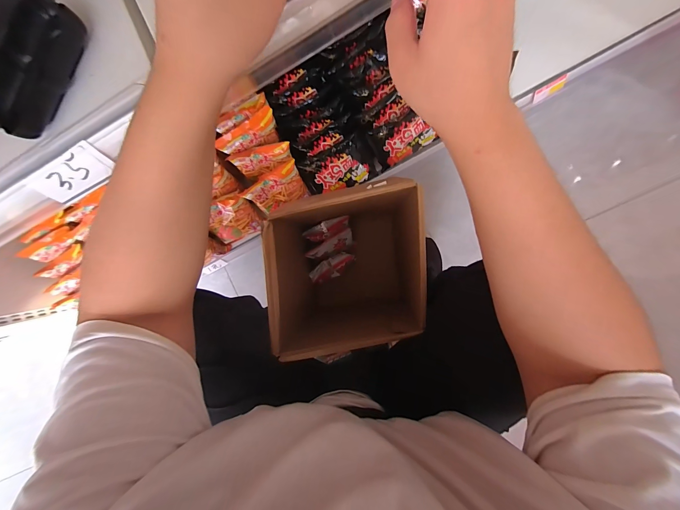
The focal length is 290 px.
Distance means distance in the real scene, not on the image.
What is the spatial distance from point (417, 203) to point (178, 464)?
1.391 ft

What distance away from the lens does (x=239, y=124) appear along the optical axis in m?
0.62

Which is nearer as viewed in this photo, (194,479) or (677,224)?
(194,479)

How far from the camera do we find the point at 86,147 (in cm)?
25.8

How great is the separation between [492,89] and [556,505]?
0.964 feet

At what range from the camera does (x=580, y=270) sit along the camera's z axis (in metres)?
0.22

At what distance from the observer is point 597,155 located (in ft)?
2.91

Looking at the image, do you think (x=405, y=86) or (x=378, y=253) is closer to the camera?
(x=405, y=86)

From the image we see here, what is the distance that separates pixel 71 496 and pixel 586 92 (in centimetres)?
116.7

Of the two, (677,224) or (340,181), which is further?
(677,224)

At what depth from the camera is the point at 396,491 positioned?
22.7cm

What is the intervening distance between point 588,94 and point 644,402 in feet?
2.93

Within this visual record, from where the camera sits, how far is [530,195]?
218 mm

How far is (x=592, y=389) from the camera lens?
22.5 centimetres

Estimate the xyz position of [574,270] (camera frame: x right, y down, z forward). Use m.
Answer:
(0.181, 0.012, 0.224)

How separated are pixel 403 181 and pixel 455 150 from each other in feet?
0.80

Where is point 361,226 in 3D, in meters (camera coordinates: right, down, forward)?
(0.063, -0.085, 0.872)

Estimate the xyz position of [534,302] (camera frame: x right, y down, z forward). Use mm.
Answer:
(160, 39, 238)

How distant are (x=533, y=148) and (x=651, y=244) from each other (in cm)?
85.4

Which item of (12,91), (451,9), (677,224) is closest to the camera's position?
(451,9)

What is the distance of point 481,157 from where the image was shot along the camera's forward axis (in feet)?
0.72

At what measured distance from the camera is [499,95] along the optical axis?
8.05 inches

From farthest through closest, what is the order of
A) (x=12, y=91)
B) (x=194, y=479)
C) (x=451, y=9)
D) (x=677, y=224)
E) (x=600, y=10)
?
(x=677, y=224), (x=600, y=10), (x=12, y=91), (x=194, y=479), (x=451, y=9)
